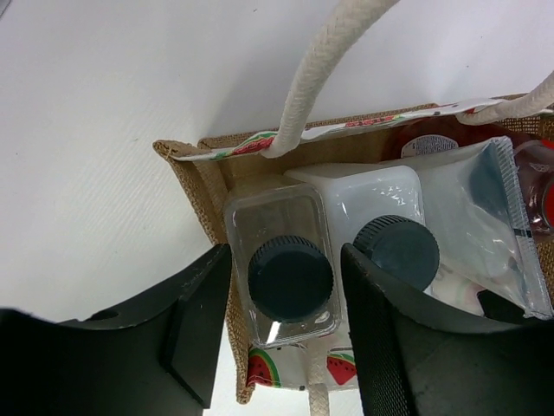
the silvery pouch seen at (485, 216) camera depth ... 13.6cm
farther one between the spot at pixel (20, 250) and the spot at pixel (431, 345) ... the spot at pixel (20, 250)
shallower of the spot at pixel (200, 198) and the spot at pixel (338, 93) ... the spot at pixel (200, 198)
